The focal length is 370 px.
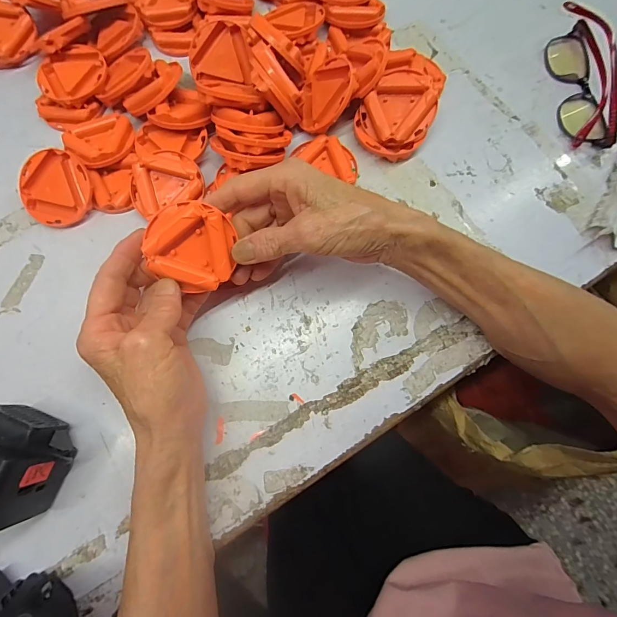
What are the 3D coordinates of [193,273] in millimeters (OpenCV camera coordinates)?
(-81, -25, 248)

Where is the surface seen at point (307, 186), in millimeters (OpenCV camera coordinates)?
(-2, -78, 229)

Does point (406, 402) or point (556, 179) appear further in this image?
point (556, 179)

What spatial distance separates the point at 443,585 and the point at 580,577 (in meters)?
0.947

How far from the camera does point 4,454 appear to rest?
200mm

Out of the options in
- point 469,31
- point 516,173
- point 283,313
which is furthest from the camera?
point 469,31

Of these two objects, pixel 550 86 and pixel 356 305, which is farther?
pixel 550 86

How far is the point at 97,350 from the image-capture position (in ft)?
0.701

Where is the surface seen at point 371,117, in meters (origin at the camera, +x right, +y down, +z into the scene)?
(0.053, -0.170, 0.320)

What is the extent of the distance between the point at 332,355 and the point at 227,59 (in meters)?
0.285

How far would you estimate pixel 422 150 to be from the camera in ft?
1.112

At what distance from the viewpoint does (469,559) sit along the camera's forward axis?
1.398 ft

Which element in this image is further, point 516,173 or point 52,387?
point 516,173

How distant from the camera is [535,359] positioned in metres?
0.281

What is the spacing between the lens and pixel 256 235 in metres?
0.245

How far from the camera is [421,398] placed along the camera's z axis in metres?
0.292

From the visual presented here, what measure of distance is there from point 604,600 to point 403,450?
91.5 centimetres

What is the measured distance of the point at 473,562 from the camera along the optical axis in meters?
0.422

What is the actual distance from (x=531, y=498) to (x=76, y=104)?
1.287 meters

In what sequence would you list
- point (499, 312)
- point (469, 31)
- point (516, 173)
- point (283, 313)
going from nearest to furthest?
point (499, 312)
point (283, 313)
point (516, 173)
point (469, 31)

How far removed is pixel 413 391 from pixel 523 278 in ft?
0.360

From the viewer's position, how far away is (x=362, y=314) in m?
0.304

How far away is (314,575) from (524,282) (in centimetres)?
42.1
